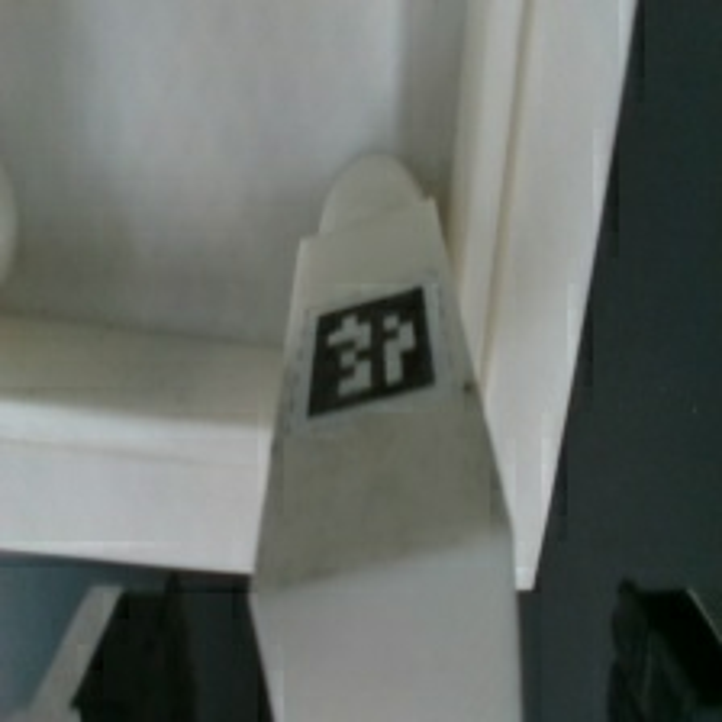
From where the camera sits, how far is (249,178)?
0.137 metres

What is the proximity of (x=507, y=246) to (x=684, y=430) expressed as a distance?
0.291ft

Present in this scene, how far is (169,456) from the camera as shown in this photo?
131mm

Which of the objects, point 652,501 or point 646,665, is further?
point 652,501

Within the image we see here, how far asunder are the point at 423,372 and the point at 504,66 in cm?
4.9

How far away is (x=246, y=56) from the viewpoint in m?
0.129

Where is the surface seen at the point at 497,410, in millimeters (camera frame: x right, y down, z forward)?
(33, 8, 128)

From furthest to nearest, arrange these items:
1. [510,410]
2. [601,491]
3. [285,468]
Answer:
[601,491] > [510,410] > [285,468]

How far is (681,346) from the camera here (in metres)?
0.155

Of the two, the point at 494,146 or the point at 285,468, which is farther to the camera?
the point at 494,146

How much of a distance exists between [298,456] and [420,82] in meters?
0.079

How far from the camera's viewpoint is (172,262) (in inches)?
5.64

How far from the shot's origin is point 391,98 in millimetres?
132

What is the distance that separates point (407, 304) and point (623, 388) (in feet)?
0.328

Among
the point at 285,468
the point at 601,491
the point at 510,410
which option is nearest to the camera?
the point at 285,468

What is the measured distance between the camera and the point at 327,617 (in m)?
0.060

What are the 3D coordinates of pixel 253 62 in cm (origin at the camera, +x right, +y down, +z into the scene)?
(-2.9, -4.2, 12.9)

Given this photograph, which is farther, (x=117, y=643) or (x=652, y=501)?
(x=652, y=501)

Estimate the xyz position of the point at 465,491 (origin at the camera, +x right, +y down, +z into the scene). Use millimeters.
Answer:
(12, 9, 62)

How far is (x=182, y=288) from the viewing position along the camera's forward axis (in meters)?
0.145

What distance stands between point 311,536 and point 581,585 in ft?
0.484

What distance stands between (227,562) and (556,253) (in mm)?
95

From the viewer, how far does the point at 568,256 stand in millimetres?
117
